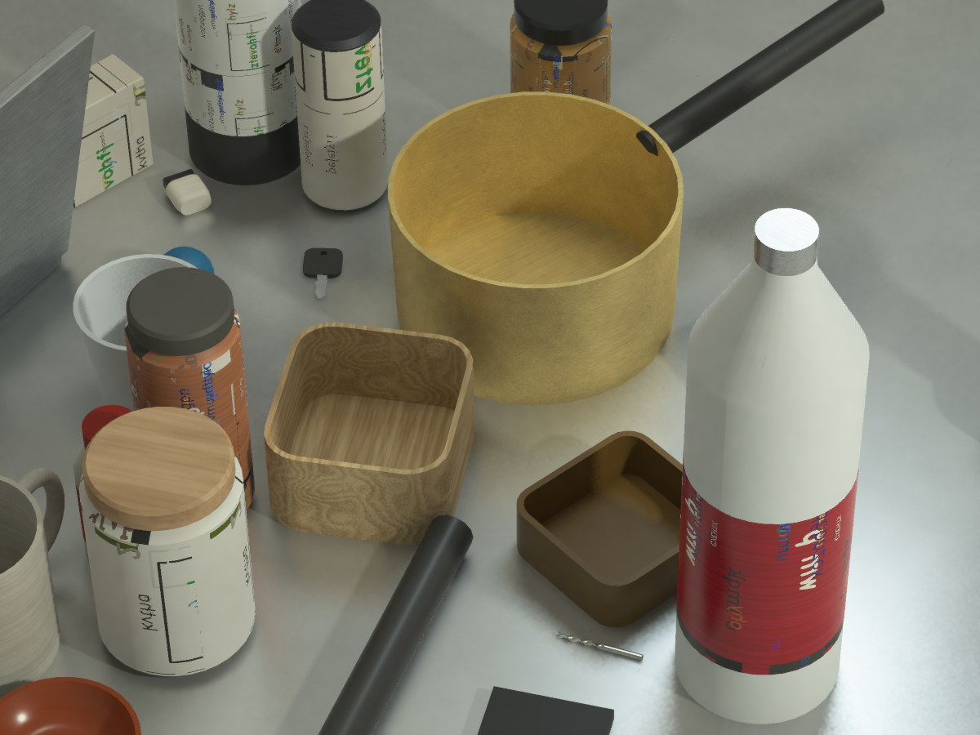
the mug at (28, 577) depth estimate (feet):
6
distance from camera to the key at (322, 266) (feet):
7
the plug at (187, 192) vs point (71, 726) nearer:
point (71, 726)
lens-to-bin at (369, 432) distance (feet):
6
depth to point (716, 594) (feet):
6
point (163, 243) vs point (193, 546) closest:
point (193, 546)
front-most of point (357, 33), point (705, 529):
point (705, 529)
